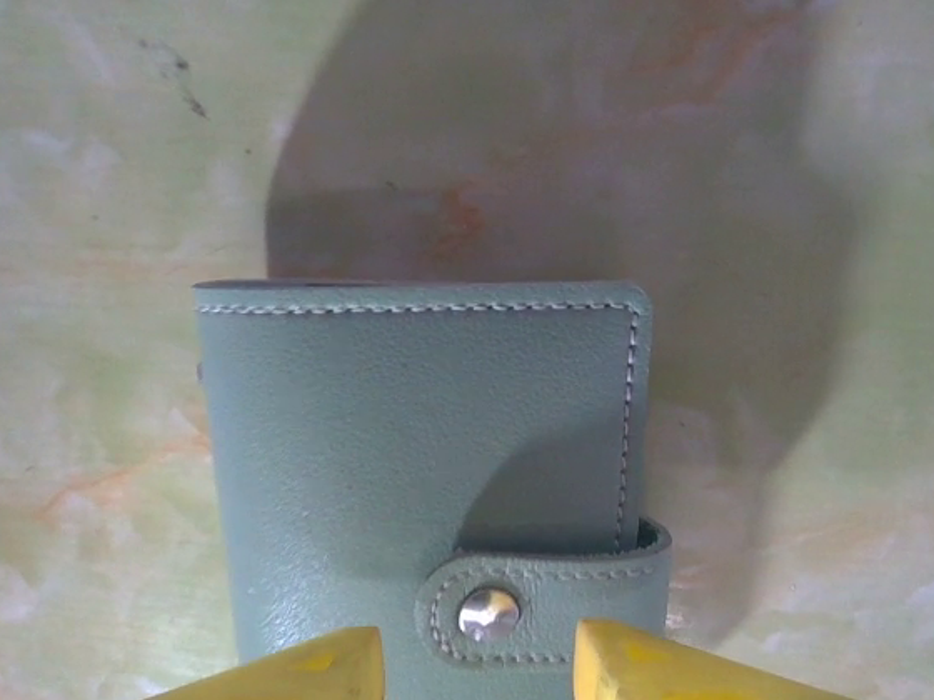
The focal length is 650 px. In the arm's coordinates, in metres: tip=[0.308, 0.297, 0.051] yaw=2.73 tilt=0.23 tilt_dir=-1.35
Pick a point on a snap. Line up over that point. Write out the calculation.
Snap: pixel (487, 612)
Going straight down, the gripper lands at: (488, 607)
Error right in the image ≈ -0.001 m
Error up in the image ≈ -0.001 m
Image right, in the arm's axes = (cos(yaw), sin(yaw)) = (cos(2.73), sin(2.73)) = (-0.916, 0.400)
Image up, in the arm's axes = (-sin(yaw), cos(yaw)) = (-0.400, -0.916)
Move = error right × image right + error up × image up = -0.001 × (-0.916, 0.400) + (-0.001) × (-0.400, -0.916) = (0.001, 0.001) m
New position = tip + move = (0.308, 0.297) + (0.001, 0.001) = (0.309, 0.298) m
Distance to move = √(0.001² + 0.001²) = 0.001 m
Lined up to begin with (within 0.02 m)? 0.001 < 0.02, so yes
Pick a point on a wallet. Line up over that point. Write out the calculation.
Wallet: pixel (412, 450)
Going straight down, the gripper lands at: (488, 607)
Error right in the image ≈ -0.012 m
Error up in the image ≈ 0.025 m
Image right, in the arm's axes = (cos(yaw), sin(yaw)) = (cos(2.73), sin(2.73)) = (-0.916, 0.400)
Image up, in the arm's axes = (-sin(yaw), cos(yaw)) = (-0.400, -0.916)
Move = error right × image right + error up × image up = -0.012 × (-0.916, 0.400) + 0.025 × (-0.400, -0.916) = (0.001, -0.028) m
New position = tip + move = (0.308, 0.297) + (0.001, -0.028) = (0.309, 0.269) m
Distance to move = √(0.001² + (-0.028)²) = 0.028 m
Lined up to begin with (within 0.02 m)? 0.028 ≥ 0.02, so no
